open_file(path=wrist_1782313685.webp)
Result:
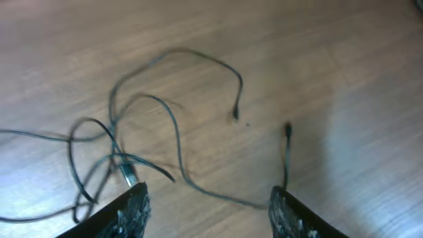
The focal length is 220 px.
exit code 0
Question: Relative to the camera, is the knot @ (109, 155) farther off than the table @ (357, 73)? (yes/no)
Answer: no

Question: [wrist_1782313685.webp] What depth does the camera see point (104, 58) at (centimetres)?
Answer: 34.2 cm

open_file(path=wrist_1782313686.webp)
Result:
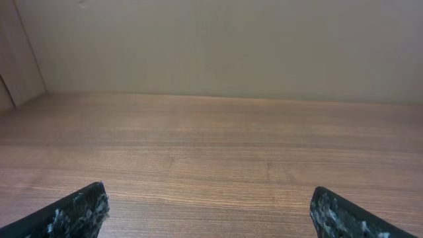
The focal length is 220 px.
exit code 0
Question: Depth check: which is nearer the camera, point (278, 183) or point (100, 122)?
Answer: point (278, 183)

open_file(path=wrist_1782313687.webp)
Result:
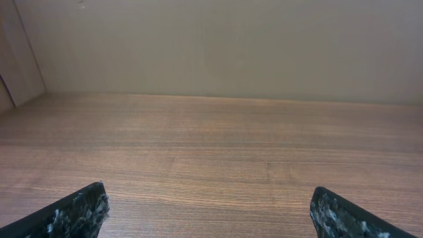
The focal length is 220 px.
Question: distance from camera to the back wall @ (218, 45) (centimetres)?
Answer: 57.5 cm

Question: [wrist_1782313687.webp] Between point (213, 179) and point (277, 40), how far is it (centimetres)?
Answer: 40.9 cm

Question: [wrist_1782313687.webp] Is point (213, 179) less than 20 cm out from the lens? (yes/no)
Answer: no

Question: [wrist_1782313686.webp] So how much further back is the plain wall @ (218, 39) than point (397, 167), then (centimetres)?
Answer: 19.7 cm

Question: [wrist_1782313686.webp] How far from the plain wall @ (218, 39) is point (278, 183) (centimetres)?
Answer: 39.7 cm

